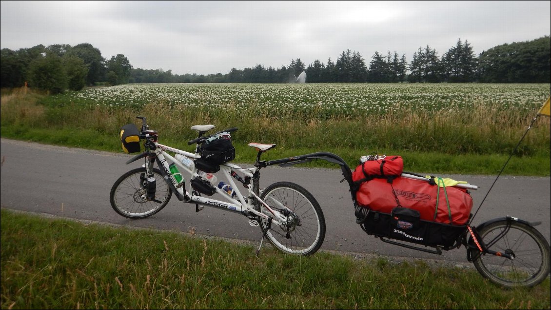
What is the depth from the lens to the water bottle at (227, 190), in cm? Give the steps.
Opposite edges: (218, 182), (235, 194)
Physical size across the view: about 22.8 cm
Size in pixels = sqrt((235 - 218)^2 + (194 - 182)^2) = 21 px
Focal length: about 330 px
Distance from the camera = focal length * physical size / size in pixels = 330 * 22.8 / 21 = 358.3 cm
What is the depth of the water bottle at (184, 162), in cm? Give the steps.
Opposite edges: (175, 153), (195, 167)
Physical size across the view: about 28.2 cm
Size in pixels = sqrt((195 - 175)^2 + (167 - 153)^2) = 24 px
Distance from the camera = focal length * physical size / size in pixels = 330 * 28.2 / 24 = 387.8 cm
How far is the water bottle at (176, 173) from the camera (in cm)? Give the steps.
Opposite edges: (169, 164), (181, 183)
Physical size across the view: about 26.4 cm
Size in pixels = sqrt((181 - 169)^2 + (183 - 164)^2) = 22 px
Distance from the camera = focal length * physical size / size in pixels = 330 * 26.4 / 22 = 396.0 cm
